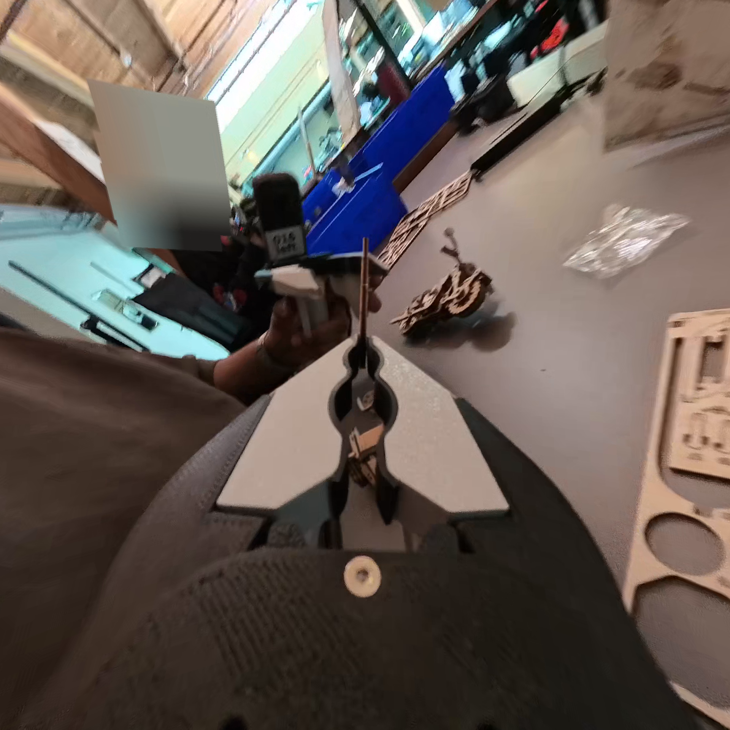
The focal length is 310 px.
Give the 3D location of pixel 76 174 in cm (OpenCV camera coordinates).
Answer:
(-141.6, -93.7, 150.6)

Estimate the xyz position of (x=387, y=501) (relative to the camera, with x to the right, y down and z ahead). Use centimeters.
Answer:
(0.6, 3.4, 7.5)

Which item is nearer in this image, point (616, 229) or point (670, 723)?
point (670, 723)

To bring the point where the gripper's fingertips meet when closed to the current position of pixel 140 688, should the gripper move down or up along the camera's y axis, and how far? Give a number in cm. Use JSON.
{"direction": "down", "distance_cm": 5.6}

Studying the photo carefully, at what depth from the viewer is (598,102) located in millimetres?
371

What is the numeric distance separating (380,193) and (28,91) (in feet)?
16.838

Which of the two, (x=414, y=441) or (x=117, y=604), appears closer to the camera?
(x=117, y=604)

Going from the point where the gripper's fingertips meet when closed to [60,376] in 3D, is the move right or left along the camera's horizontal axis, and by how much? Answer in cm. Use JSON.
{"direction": "left", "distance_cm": 27.5}

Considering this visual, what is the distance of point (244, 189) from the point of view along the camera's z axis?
16.031 feet

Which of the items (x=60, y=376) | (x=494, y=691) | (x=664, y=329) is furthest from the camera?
(x=60, y=376)

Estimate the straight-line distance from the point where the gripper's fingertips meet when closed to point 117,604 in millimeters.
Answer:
123

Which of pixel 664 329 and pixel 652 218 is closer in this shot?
pixel 664 329

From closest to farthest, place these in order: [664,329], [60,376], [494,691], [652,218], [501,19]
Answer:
[494,691] < [664,329] < [652,218] < [60,376] < [501,19]

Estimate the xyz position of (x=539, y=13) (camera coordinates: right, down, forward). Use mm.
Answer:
(1004, -2024, 1764)

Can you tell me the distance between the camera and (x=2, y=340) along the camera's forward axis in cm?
27.3

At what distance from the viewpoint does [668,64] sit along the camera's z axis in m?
0.224

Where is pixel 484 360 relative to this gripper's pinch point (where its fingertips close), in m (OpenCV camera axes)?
(0.098, 0.011, 0.098)

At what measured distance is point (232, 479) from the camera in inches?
2.74

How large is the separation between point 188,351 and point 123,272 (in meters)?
1.883

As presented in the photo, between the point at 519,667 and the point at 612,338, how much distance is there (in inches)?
8.07

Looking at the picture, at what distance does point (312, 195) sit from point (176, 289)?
823 millimetres

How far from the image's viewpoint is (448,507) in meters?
0.064

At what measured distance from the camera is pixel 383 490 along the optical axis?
75 millimetres

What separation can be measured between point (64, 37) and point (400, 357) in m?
5.518

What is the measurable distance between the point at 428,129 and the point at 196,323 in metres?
1.073

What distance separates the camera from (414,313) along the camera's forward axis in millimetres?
313

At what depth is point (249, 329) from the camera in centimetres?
127.6
